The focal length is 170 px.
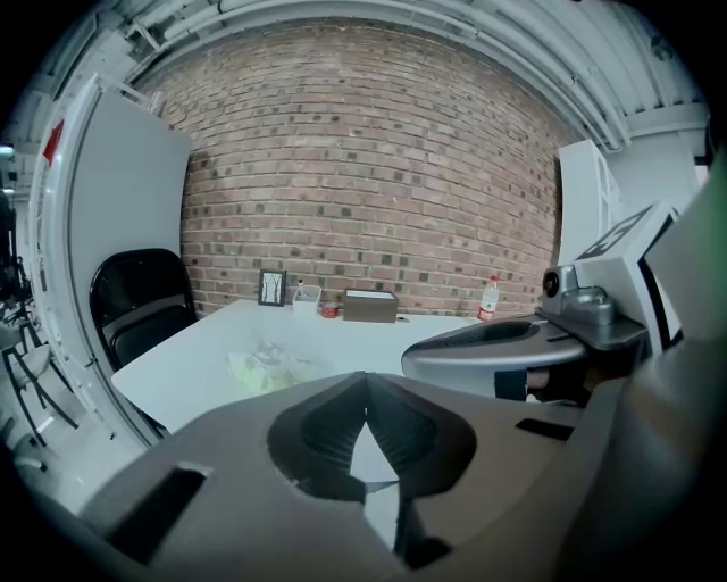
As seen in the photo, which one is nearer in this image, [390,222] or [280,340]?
[280,340]

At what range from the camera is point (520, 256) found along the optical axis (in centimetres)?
75.7

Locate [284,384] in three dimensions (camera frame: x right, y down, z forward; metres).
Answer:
(-0.123, 0.148, 0.231)

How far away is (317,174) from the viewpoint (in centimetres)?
59.8

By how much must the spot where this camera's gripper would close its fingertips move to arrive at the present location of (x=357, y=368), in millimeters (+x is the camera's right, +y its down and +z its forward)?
(-24, 130, 262)

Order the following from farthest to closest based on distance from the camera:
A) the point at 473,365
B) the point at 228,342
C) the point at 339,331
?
1. the point at 339,331
2. the point at 228,342
3. the point at 473,365

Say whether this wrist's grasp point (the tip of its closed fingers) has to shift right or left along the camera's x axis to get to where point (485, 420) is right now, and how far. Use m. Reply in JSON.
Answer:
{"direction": "right", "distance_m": 0.034}

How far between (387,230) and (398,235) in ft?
0.161

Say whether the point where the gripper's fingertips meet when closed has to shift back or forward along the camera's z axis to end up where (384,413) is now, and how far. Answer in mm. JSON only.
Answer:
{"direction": "back", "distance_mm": 28}

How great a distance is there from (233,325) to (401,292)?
65.6 cm

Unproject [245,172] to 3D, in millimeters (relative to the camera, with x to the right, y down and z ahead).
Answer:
(-502, -498, 560)

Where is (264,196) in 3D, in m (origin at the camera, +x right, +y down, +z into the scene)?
(-0.411, -0.384, 0.598)

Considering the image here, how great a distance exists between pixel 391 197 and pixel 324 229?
301mm

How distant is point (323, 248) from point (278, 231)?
0.199 metres

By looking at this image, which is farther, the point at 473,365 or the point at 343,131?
the point at 343,131

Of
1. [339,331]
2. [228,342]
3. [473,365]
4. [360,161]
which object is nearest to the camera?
[473,365]

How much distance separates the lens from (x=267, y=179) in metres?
0.581

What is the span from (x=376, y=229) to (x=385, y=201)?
0.118m

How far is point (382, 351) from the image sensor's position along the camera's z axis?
44.9cm

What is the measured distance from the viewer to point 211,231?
0.603 meters

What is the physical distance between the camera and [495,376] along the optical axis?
6.3 cm

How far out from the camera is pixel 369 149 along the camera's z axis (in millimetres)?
586

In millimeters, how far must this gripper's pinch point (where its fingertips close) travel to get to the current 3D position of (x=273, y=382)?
203

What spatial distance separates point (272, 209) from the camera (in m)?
0.616

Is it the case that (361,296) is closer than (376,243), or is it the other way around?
(361,296)

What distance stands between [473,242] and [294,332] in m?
0.838

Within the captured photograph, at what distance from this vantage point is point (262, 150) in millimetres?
544
